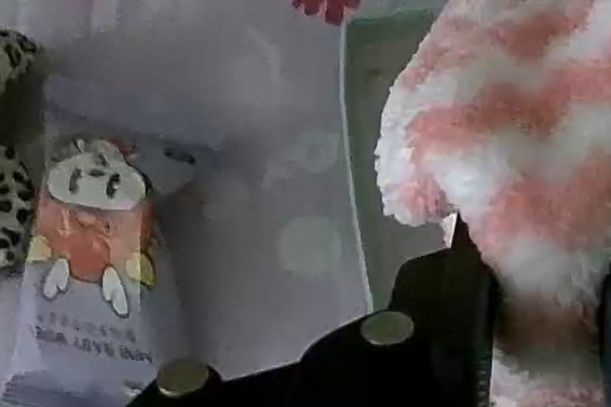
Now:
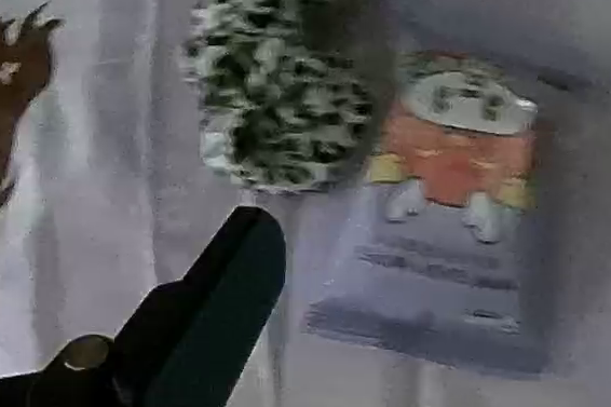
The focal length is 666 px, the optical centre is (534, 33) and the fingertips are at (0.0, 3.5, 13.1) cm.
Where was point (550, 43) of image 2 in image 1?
[192, 116]
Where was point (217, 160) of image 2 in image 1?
out of view
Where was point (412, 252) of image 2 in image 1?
[68, 327]
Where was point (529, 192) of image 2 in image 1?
[148, 265]
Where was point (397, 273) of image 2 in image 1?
[61, 348]
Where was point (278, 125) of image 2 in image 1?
out of view
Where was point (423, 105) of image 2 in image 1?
[59, 187]
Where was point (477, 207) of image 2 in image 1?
[110, 282]
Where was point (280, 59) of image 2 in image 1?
out of view
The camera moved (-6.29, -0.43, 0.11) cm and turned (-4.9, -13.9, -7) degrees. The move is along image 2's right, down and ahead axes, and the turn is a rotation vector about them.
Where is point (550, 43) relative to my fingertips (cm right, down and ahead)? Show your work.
Same point in image 1: (192, 116)
Lens distortion: too large to triangulate
Depth ~ 20.8 cm
Right of the camera = (x - centre x) * depth / focal length = (550 - 534) * 20.8 / 666 = 0.5 cm
Down from the camera = (y - centre y) * depth / focal length = (43 - 33) * 20.8 / 666 = 0.3 cm
From the fingertips = (right, down, depth) - fingertips = (0.5, 0.3, 20.8) - (0.0, 3.5, 13.1) = (0.5, -3.2, 7.7) cm
Is that point where the fingertips would close? no
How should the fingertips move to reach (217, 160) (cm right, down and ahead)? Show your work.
Same point in image 1: out of view, so can't triangulate
Depth ~ 17.1 cm
Right of the camera ~ -9.0 cm
Down from the camera ~ 3.6 cm
From the fingertips = (right, down, depth) - fingertips = (-9.0, 3.6, 17.1) - (0.0, 3.5, 13.1) = (-9.0, 0.1, 4.0) cm
Is that point where the fingertips would close? no
